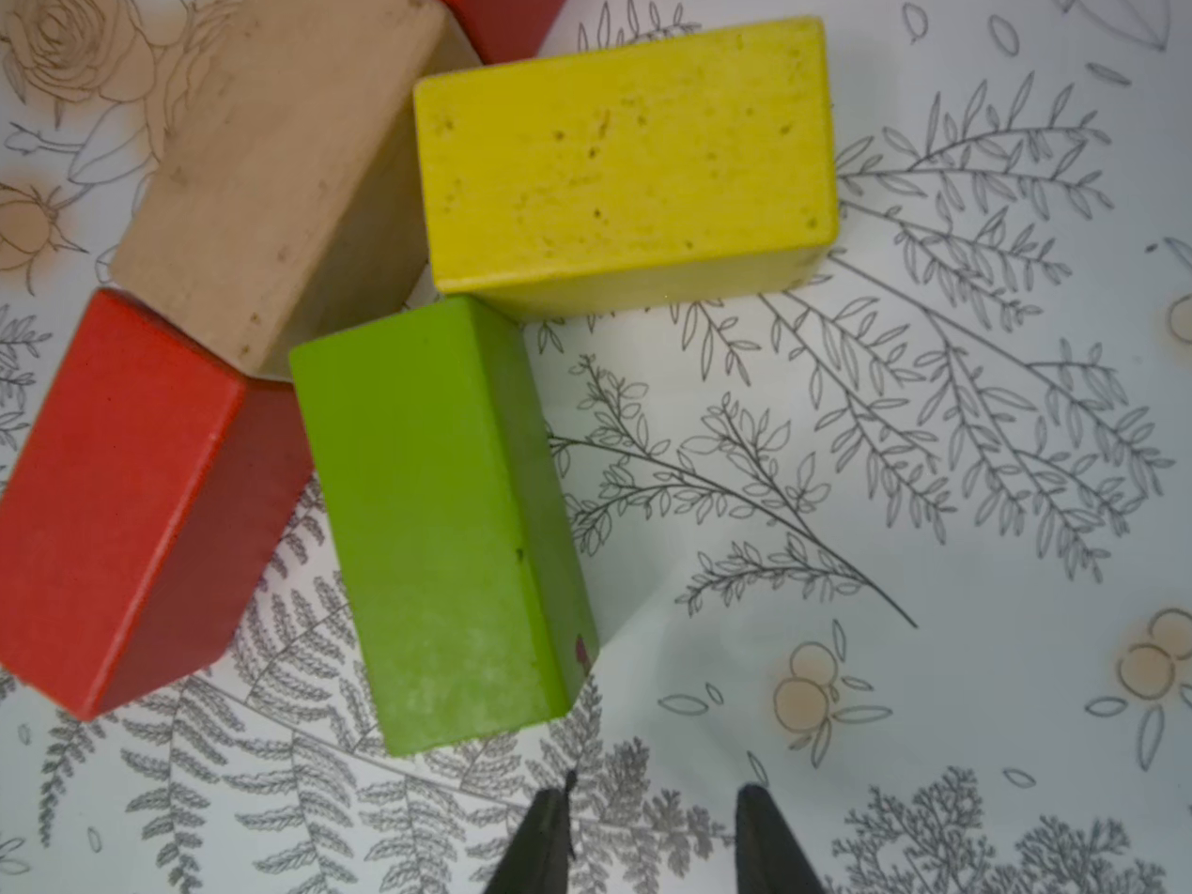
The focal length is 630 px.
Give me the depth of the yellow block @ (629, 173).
about 9.1 centimeters
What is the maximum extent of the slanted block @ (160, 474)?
about 5.9 centimeters
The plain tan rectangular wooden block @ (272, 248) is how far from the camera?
about 9.7 centimeters
